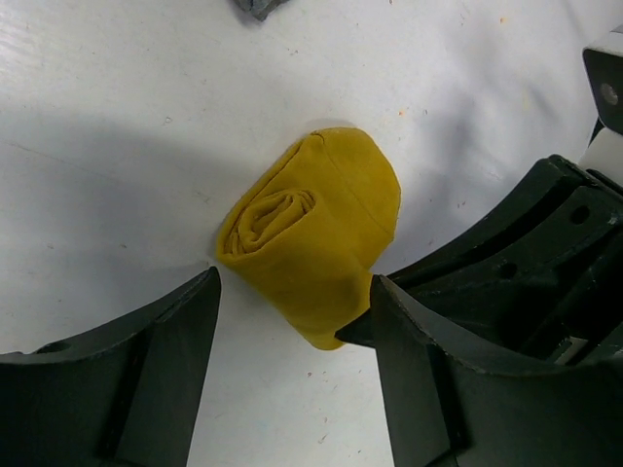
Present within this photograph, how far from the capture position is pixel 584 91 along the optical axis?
348mm

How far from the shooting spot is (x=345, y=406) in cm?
24.8

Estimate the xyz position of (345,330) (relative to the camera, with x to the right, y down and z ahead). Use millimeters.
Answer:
(17, 45, 180)

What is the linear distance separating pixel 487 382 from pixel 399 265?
195mm

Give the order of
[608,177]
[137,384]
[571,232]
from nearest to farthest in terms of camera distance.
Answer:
[137,384]
[571,232]
[608,177]

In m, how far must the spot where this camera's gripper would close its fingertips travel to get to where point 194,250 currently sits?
0.043

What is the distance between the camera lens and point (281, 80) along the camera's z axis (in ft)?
0.523

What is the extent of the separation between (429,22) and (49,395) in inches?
8.98

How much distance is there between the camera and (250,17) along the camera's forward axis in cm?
14.4

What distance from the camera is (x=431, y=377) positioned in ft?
0.244

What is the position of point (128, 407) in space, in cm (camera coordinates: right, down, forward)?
(-3.7, 3.4, 7.6)

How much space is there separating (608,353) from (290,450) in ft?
0.562

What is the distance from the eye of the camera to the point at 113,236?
0.135 metres

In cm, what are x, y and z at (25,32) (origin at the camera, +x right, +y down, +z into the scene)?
(-8.1, -5.8, 10.7)

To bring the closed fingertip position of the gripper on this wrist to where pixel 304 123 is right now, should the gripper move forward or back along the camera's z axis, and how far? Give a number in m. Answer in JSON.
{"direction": "forward", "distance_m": 0.022}

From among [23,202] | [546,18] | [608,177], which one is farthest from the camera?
[546,18]

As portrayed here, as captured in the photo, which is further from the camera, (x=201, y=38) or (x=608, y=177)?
(x=608, y=177)

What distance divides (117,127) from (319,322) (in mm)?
112

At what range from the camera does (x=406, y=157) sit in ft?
0.723

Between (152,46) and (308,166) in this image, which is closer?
(152,46)

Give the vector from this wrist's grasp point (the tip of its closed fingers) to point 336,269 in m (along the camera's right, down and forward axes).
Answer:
(0.017, -0.004, 0.013)

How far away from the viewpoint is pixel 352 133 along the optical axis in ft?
0.586

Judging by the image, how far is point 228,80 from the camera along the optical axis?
0.146 m

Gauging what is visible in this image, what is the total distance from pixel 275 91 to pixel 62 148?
82 millimetres

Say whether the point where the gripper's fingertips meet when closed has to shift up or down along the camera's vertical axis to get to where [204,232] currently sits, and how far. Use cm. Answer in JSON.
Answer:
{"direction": "up", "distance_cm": 1.9}

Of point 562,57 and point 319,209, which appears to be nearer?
point 319,209

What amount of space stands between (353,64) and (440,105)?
0.244 feet
